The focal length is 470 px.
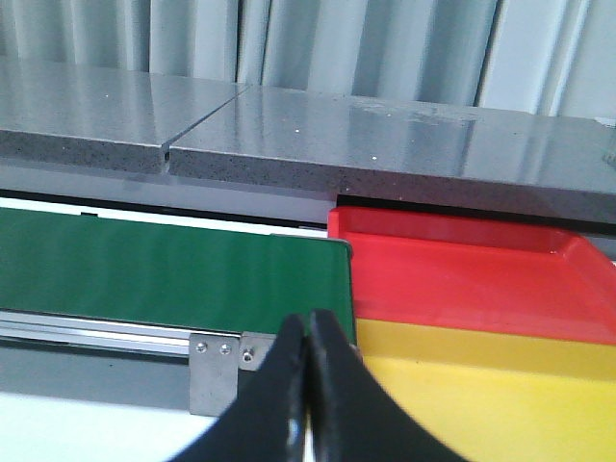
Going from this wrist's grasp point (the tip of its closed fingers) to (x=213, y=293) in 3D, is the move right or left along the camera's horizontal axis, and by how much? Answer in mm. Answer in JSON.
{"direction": "left", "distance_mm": 71}

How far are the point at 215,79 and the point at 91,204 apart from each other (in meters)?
0.68

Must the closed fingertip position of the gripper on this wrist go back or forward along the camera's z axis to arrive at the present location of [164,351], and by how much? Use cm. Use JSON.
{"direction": "forward", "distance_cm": 19.8}

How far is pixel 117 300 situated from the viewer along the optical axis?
33.0 centimetres

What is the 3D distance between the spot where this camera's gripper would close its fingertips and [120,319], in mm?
234

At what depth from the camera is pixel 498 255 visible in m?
0.60

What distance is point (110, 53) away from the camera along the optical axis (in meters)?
1.25

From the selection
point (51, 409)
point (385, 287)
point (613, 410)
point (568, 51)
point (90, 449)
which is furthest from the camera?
point (568, 51)

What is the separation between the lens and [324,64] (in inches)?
48.31

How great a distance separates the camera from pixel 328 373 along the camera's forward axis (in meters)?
0.08

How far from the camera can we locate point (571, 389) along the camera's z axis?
386 mm

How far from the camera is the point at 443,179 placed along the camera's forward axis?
580 mm

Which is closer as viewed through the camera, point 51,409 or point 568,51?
point 51,409

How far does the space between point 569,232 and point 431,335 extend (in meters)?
0.32

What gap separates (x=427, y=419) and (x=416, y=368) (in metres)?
0.05

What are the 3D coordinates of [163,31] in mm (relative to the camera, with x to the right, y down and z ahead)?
(-356, -472, 1196)

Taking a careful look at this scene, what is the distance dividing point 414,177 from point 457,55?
73.0 centimetres

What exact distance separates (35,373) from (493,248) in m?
0.52

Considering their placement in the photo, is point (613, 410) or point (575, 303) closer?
point (613, 410)

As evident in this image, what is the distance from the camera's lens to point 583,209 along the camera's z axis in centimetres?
58.8

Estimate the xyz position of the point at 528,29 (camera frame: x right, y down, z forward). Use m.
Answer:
(0.513, -0.437, 1.097)

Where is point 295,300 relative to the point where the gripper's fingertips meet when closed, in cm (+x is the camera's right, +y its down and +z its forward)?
(-1.1, 2.8, 23.6)

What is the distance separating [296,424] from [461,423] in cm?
31.8

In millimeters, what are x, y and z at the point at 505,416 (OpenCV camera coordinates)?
(148, 145, 353)

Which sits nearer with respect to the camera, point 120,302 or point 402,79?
point 120,302

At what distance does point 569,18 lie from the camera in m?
1.08

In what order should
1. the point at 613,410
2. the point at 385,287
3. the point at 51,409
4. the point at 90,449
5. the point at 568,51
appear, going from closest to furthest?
1. the point at 90,449
2. the point at 51,409
3. the point at 613,410
4. the point at 385,287
5. the point at 568,51
